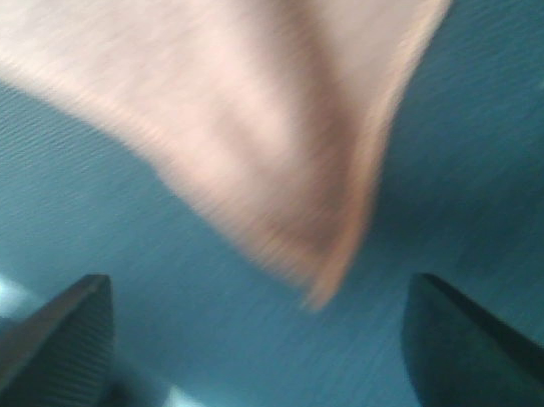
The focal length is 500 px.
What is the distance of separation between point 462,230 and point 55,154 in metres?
0.131

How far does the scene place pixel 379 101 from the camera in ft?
0.411

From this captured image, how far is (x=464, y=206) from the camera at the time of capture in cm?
13.0

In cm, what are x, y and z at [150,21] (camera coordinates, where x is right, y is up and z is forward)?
(-3.4, 5.1, 13.7)

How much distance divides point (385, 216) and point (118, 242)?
0.093m

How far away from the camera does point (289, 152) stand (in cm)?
13.4

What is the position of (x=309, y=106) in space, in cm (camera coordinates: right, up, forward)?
(1.0, 2.5, 12.8)

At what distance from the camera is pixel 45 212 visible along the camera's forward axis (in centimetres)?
18.3

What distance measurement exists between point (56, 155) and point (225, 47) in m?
0.077

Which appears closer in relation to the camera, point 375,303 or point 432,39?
point 432,39

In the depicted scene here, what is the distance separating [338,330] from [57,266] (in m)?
0.109

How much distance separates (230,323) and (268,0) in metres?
0.105

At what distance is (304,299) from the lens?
0.519ft

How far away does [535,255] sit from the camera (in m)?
0.130

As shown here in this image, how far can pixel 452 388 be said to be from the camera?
97 mm

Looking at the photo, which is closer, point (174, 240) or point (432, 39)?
point (432, 39)

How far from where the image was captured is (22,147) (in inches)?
6.86

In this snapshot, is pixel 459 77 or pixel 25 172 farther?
pixel 25 172

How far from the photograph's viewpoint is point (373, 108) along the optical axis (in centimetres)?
12.6

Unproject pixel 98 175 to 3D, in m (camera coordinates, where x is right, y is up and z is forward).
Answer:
(-0.058, 0.009, 0.168)

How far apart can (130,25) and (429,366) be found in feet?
0.380
